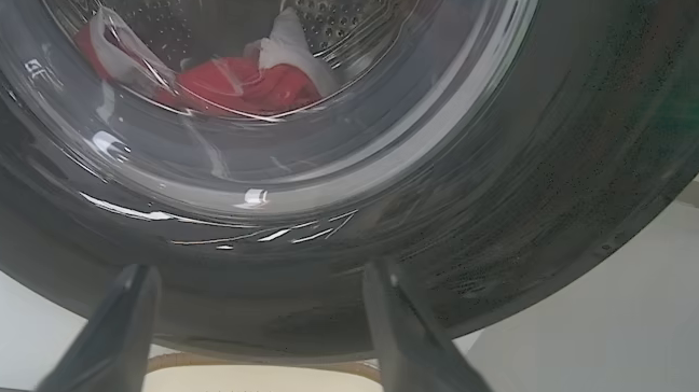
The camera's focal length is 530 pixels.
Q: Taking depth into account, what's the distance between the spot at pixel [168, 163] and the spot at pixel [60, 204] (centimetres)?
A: 8.2 cm.
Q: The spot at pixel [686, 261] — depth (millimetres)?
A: 1207 mm.
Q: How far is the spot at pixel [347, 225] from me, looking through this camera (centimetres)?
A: 37.7 cm.
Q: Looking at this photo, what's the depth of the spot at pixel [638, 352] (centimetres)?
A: 91.6 cm.
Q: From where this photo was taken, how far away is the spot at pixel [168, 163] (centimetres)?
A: 37.8 cm.
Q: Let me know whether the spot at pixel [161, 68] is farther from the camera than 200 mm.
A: Yes.
